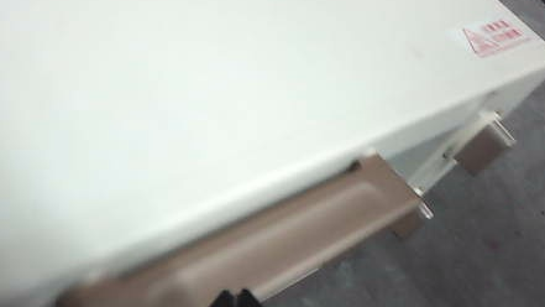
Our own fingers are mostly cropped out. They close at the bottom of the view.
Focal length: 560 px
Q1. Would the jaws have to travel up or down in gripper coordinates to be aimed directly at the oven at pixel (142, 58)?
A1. Up

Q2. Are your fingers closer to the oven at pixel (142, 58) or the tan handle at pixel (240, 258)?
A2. The tan handle

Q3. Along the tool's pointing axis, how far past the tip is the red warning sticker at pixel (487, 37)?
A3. 180 millimeters

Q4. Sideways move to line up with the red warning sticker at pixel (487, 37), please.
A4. Right: 123 millimeters

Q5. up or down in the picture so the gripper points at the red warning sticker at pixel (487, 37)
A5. Up

